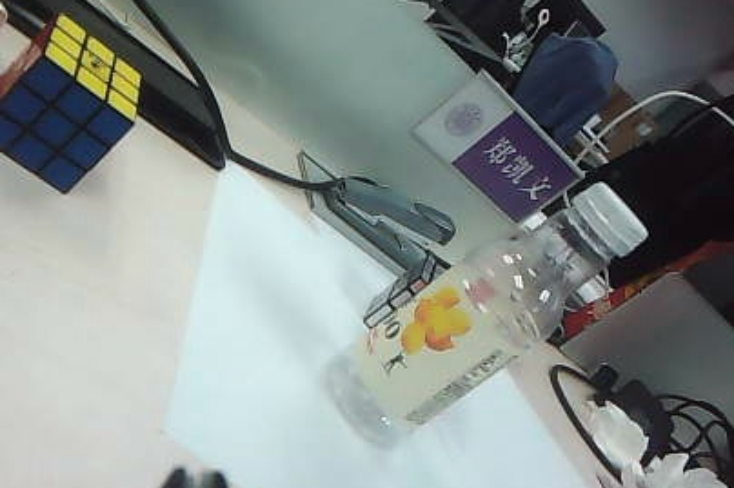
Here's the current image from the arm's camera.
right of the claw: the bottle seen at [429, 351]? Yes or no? yes
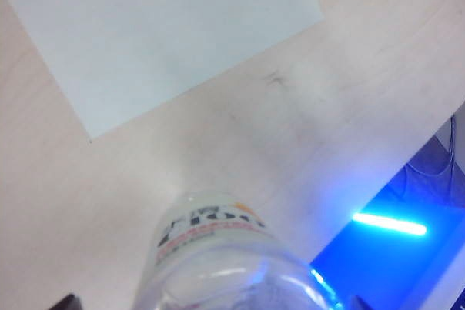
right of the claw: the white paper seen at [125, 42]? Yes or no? no
